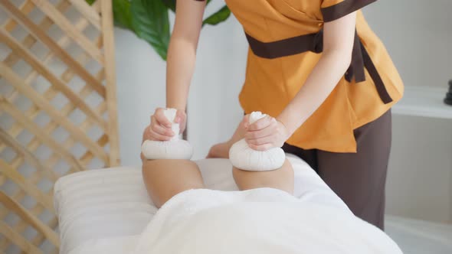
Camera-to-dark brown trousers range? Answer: 2.27 m
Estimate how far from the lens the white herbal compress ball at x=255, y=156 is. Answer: 1.90 m
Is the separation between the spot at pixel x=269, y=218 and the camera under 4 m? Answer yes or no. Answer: yes
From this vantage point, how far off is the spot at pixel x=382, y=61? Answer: 2.23 m
